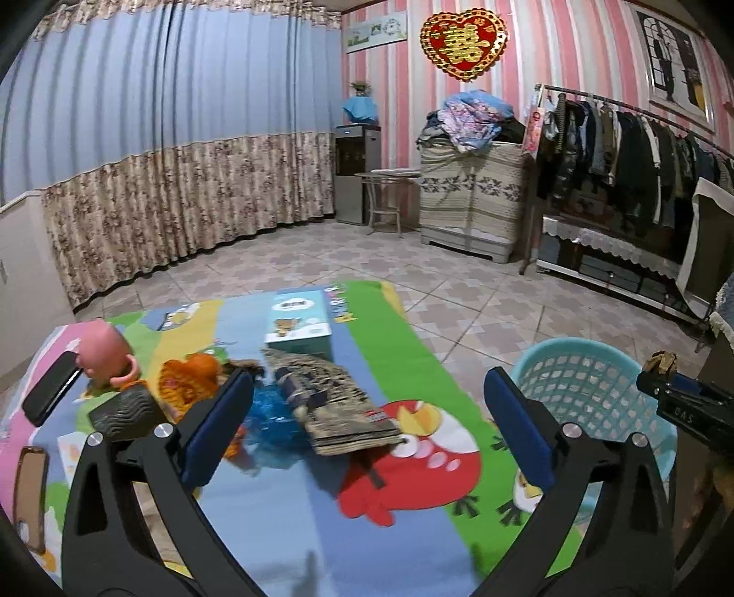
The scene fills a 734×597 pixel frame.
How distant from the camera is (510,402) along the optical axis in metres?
0.082

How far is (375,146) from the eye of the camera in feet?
8.567

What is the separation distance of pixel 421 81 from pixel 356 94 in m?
0.725

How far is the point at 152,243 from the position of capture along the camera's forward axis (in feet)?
5.766

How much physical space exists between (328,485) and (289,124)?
9.565 ft

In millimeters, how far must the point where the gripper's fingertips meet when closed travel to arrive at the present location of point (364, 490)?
133

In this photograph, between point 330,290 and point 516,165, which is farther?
point 516,165

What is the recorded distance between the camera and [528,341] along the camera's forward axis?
3.646 feet

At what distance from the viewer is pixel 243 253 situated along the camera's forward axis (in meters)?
2.175

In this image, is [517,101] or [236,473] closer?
[236,473]

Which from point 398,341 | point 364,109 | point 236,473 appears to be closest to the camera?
point 236,473

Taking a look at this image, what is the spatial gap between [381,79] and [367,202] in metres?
1.373

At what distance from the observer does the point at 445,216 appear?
2053 mm

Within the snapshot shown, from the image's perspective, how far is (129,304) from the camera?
55.69 inches

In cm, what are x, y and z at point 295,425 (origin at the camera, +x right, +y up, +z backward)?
(-5.7, -10.6, -20.1)

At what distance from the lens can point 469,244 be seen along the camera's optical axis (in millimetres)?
2028

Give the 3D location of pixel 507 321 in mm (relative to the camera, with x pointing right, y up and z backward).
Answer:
(688, -145, -1267)

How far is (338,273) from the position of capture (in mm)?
1779

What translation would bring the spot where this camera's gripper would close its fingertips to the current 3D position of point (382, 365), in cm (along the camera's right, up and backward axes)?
(1.8, -5.0, -18.9)

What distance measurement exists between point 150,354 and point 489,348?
114.7 cm

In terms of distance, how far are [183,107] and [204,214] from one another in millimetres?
972

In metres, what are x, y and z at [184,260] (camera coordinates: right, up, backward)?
(-1.580, 0.272, -2.085)

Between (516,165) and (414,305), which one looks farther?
(516,165)

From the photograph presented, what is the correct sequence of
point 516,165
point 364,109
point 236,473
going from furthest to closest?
point 364,109 > point 516,165 > point 236,473

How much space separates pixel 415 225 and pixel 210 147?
200.7 cm

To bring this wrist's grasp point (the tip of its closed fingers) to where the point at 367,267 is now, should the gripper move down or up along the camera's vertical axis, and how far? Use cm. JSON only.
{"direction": "up", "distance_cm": 19.9}

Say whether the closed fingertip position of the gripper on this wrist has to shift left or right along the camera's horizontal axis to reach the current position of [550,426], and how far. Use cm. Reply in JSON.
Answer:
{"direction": "right", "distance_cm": 5.5}
